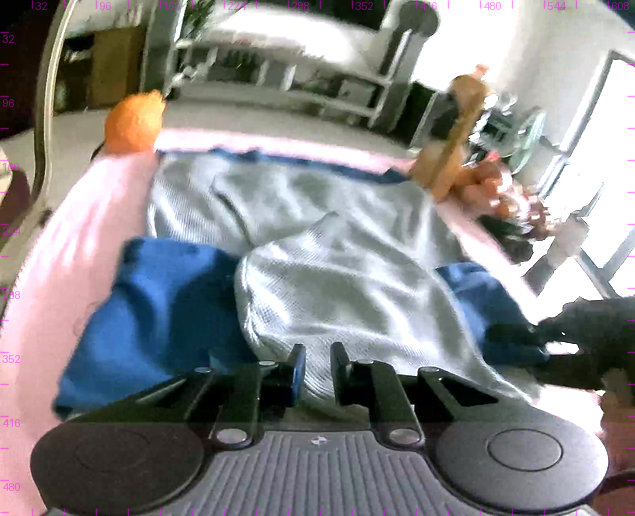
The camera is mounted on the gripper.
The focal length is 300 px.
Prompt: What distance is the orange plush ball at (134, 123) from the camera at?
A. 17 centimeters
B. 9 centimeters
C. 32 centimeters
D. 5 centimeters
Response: C

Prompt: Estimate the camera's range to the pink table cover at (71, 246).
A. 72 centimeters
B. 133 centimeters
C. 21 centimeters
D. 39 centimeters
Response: C

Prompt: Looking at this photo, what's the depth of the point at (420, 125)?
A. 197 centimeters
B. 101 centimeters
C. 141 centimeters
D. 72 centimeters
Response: A

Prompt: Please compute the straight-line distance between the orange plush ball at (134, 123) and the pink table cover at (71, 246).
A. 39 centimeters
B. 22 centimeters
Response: B

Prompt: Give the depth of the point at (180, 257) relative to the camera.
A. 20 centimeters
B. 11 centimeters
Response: A

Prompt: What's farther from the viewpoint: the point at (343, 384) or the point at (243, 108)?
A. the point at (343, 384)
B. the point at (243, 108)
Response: B

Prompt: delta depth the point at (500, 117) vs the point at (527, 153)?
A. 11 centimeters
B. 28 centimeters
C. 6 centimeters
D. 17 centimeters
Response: B

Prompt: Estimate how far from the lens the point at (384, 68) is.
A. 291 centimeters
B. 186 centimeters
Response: B

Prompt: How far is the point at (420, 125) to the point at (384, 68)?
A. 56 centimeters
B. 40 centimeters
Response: A

